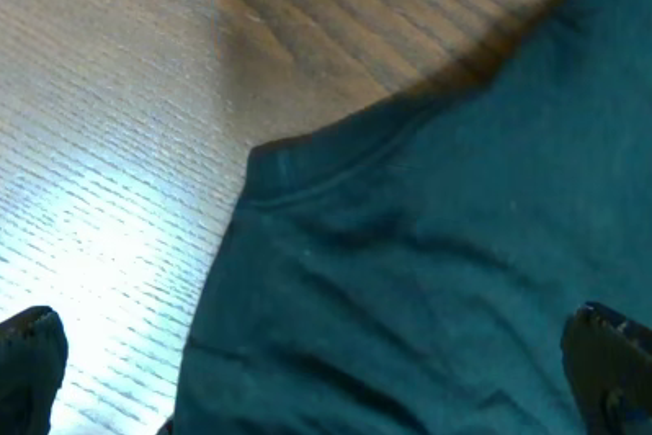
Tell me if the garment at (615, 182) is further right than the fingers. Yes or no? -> yes
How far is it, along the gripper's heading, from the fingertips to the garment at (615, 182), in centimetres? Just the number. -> 15.1
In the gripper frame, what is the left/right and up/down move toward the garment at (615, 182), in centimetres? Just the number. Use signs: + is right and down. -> 14.5, 5.6
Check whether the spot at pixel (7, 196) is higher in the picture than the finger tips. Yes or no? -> yes
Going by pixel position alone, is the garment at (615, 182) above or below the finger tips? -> above
